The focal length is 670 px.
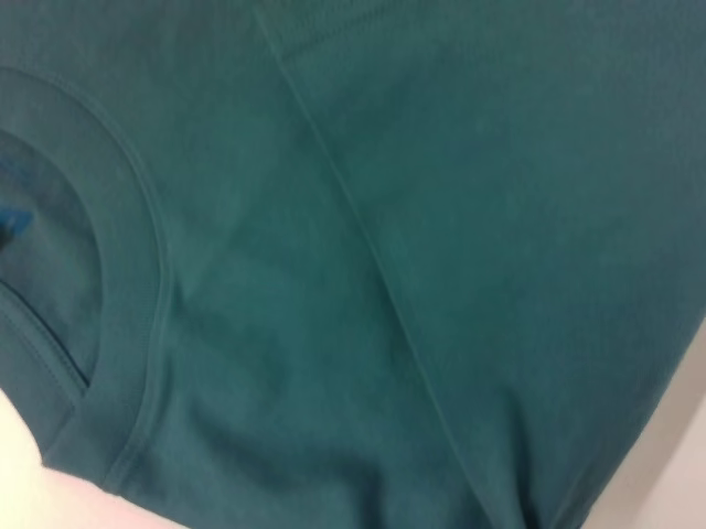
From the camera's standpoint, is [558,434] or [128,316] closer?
[558,434]

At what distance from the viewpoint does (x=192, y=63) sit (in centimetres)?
24.9

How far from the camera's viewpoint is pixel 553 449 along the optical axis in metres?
0.210

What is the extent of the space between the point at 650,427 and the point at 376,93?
141 mm

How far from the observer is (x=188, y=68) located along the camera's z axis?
249 mm

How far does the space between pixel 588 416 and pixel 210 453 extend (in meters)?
0.127

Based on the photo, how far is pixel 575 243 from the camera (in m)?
0.217

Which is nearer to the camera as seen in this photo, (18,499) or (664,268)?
(664,268)

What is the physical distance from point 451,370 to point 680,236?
0.083 m

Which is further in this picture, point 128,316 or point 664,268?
point 128,316

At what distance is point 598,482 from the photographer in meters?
0.209

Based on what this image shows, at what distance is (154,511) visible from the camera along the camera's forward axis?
240 millimetres

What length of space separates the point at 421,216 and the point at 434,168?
0.017m

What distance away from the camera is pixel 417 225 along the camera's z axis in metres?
0.227

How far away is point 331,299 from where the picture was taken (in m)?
0.230

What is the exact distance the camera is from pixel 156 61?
25.2 centimetres

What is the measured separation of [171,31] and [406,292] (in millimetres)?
132

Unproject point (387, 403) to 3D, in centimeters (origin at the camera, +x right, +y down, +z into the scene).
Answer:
(0.9, 4.6, 22.3)

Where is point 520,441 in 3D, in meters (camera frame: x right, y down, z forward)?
(0.051, 0.055, 0.212)

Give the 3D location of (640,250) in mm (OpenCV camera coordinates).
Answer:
(89, -5, 212)

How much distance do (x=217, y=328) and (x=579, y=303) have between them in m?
0.123
